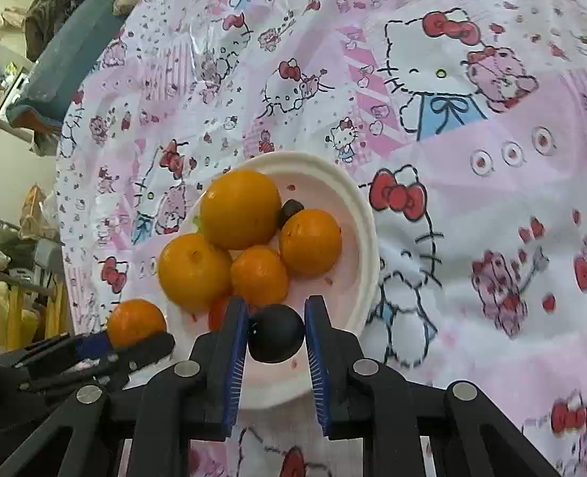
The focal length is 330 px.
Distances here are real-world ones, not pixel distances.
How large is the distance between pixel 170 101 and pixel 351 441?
453 millimetres

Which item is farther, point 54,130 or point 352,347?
point 54,130

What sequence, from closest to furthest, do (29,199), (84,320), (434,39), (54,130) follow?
1. (434,39)
2. (84,320)
3. (54,130)
4. (29,199)

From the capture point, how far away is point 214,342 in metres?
0.093

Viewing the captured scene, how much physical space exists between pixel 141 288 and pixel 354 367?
11.68 inches

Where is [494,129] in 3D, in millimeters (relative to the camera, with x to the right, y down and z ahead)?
(130, -68, 173)

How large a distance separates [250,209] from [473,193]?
152 mm

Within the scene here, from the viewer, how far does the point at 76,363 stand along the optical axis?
195mm

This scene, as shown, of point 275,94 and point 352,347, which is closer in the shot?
point 352,347

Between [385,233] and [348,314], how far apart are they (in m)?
0.056

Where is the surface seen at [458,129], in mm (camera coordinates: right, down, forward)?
(110, -70, 189)

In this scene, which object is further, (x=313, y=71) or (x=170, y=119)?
(x=170, y=119)

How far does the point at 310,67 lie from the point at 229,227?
0.574ft

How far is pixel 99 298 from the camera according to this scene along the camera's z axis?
0.331m

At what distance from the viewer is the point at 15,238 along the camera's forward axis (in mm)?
1644

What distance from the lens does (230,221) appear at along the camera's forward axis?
0.235m

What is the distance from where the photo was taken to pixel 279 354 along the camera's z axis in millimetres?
115

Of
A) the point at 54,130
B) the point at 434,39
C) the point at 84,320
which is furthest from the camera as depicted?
the point at 54,130

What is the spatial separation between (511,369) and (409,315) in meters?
0.073

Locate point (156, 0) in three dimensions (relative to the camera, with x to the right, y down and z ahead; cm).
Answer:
(-25.8, -45.7, 46.7)

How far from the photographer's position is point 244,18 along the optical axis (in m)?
0.347

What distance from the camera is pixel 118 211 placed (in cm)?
37.7

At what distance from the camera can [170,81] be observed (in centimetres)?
41.5
